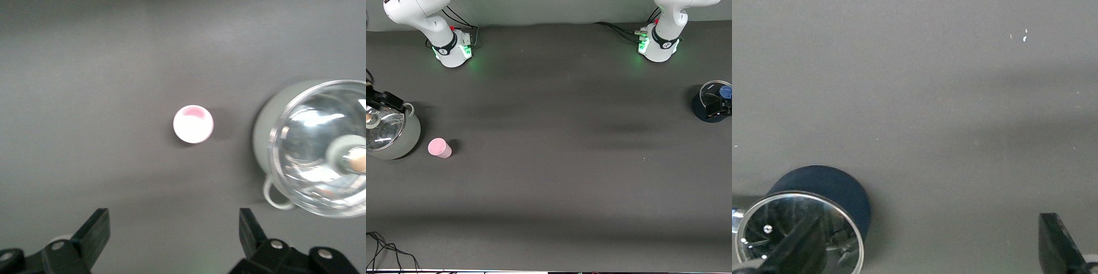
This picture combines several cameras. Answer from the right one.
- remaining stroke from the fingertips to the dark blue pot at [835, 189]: 34.2 centimetres
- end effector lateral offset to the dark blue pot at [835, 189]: left 16.0 centimetres
